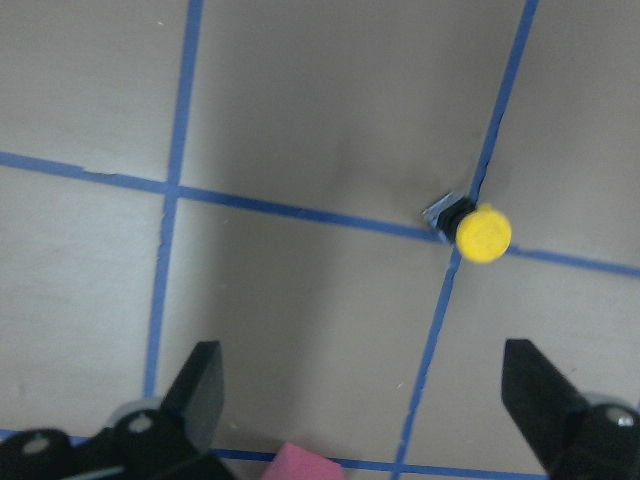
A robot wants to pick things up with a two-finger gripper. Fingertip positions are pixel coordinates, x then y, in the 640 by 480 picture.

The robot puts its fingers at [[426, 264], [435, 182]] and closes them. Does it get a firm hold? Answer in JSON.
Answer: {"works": false, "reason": "slips"}

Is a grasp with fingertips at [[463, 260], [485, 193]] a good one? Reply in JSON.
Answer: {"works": true}

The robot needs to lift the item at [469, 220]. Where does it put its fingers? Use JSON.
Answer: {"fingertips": [[445, 259], [489, 192]]}

